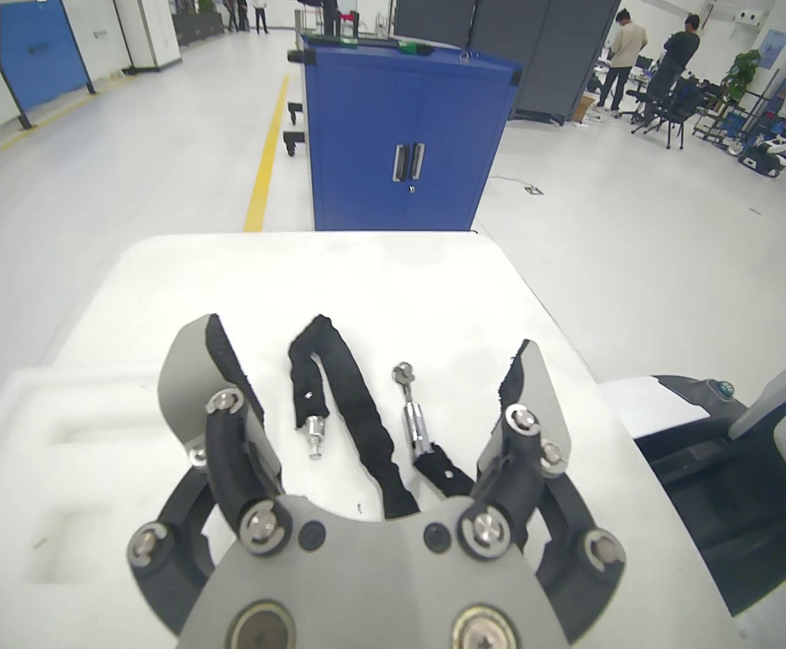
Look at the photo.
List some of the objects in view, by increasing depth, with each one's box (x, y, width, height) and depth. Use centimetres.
blue door: [306, 53, 116, 177]; 82.0 cm
blue door: [405, 68, 111, 162]; 89.0 cm
blue metal cabinet: [304, 39, 215, 191]; 89.6 cm
dark gray partition: [394, 0, 226, 120]; 309.7 cm
black office chair: [615, 55, 38, 69]; 437.8 cm

